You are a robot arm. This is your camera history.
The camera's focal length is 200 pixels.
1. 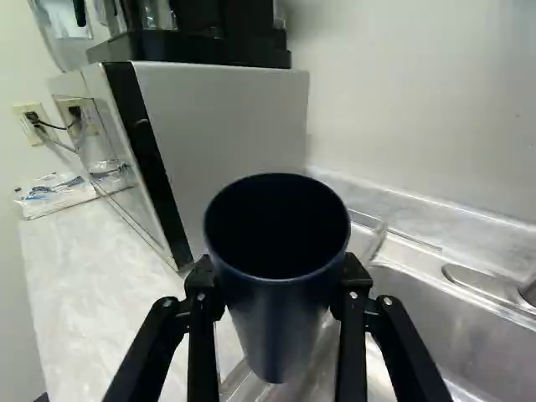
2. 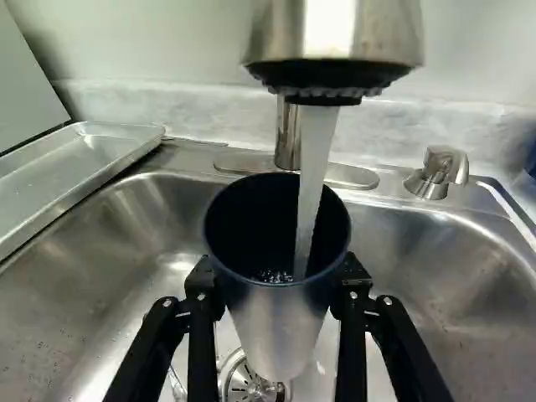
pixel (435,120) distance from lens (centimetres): 29.8
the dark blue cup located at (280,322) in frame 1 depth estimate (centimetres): 10.8
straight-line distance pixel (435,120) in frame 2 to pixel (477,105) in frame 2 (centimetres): 5.8
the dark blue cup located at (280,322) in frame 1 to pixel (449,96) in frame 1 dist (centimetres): 47.6
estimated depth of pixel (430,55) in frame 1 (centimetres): 34.6
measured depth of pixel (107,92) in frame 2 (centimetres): 39.2
